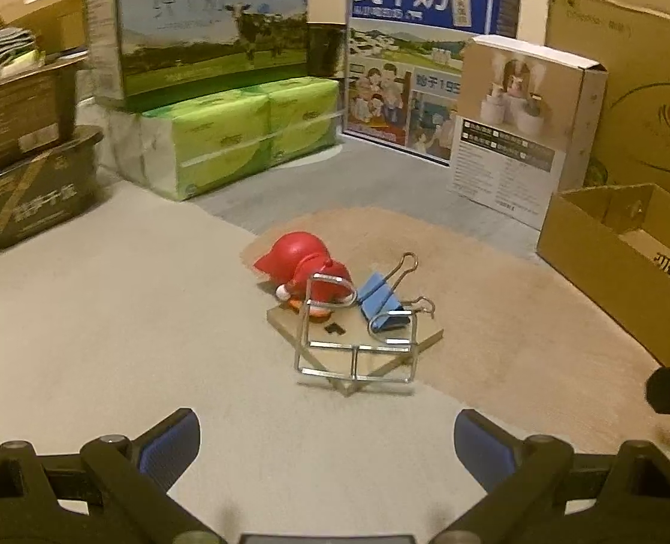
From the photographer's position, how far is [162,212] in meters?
0.44

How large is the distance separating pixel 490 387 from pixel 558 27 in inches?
17.86

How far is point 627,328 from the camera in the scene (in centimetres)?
30.5

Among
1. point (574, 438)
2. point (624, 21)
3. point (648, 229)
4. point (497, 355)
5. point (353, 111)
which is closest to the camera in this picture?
point (574, 438)

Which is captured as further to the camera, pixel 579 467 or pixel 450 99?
pixel 450 99

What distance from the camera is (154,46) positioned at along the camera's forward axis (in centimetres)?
41.0

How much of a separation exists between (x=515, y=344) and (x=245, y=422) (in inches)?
7.46

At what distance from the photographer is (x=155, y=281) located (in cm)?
33.7

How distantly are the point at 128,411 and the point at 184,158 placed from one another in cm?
28.3

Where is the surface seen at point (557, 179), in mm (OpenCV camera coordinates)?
(222, -96, 402)

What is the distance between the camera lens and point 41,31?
0.91 metres

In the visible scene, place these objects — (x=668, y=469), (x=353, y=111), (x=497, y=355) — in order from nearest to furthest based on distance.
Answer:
(x=668, y=469) < (x=497, y=355) < (x=353, y=111)

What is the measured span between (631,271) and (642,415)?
0.374 ft

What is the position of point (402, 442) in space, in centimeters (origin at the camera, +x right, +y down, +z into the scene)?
(3.7, 9.1, 22.6)

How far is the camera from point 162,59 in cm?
42.5

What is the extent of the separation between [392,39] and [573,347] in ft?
1.49

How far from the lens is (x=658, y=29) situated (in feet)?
1.15

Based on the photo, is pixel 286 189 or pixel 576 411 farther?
pixel 286 189

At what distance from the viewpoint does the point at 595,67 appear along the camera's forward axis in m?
0.37

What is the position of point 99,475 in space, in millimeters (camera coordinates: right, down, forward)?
(-46, 39, 71)

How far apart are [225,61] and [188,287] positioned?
0.31 meters

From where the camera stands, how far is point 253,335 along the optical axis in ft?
0.96

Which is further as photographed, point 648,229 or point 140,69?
point 648,229
